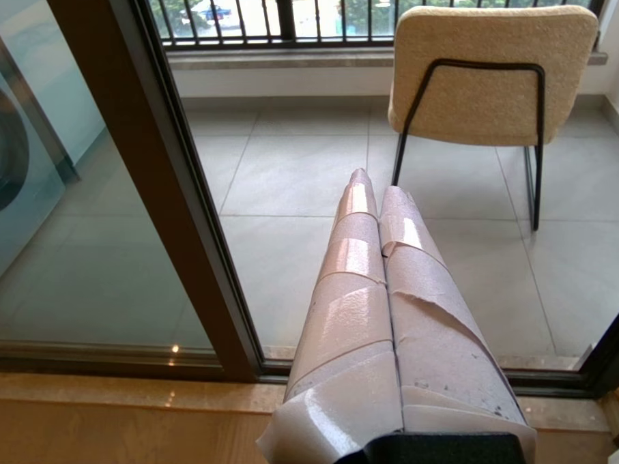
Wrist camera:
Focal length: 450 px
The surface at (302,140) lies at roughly 223.8 cm from the camera.
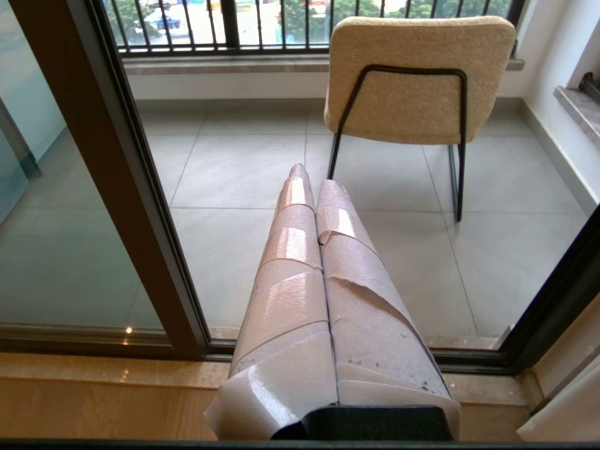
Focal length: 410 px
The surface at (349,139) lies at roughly 219.1 cm from the camera.
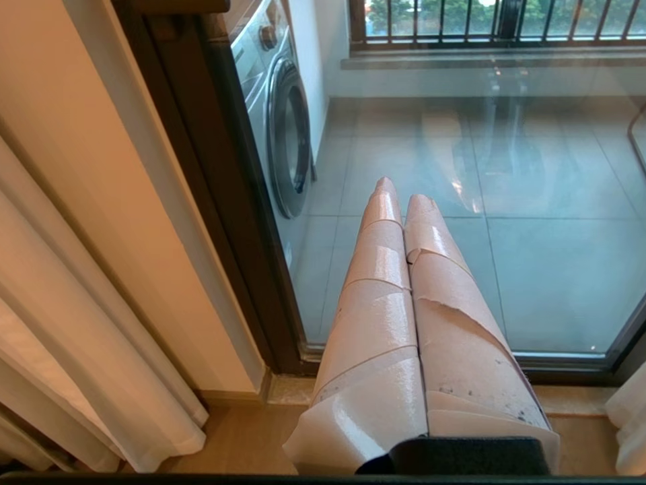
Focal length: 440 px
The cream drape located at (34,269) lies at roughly 72.9 cm from the camera.
